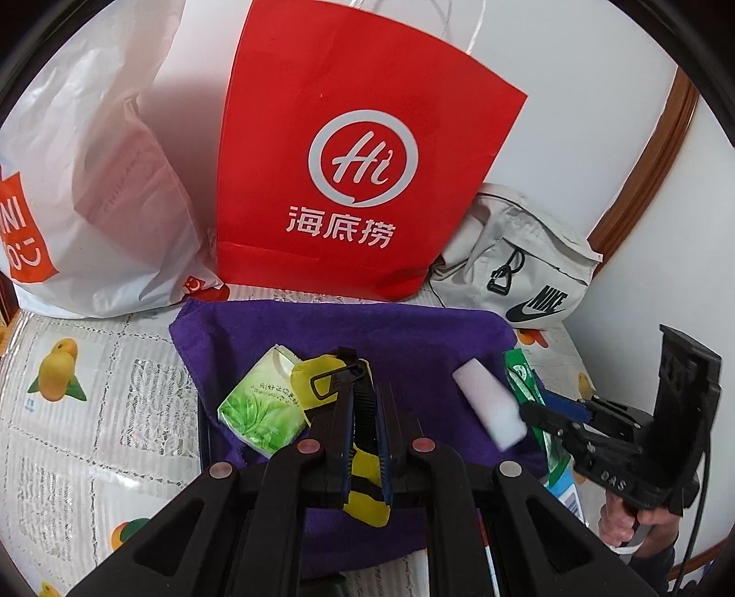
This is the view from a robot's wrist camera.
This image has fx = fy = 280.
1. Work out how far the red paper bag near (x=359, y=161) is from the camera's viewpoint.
19.2 centimeters.
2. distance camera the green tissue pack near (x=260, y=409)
17.7 centimeters.
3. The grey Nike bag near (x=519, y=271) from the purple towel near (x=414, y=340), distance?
16.8 centimeters.
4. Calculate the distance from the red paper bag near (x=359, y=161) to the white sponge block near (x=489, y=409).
22.8 centimeters.
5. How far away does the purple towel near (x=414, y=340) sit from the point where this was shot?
29.7 centimeters.
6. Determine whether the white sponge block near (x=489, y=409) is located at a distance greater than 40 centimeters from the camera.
No.
